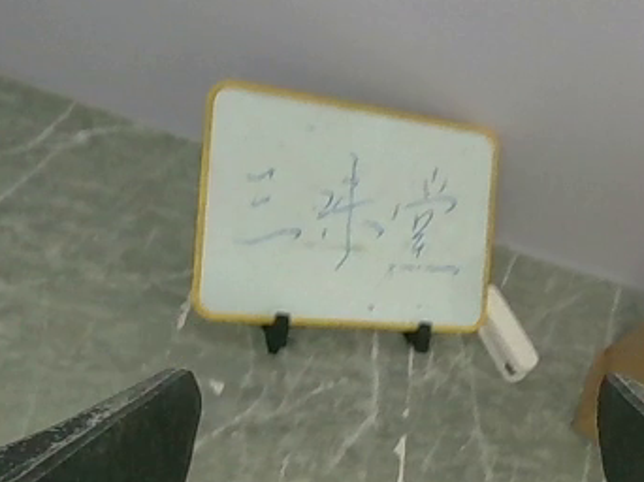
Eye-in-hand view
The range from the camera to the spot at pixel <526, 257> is 0.873 m.
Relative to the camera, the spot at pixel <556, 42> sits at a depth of 0.666 m.
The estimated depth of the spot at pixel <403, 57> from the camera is 0.708 m.
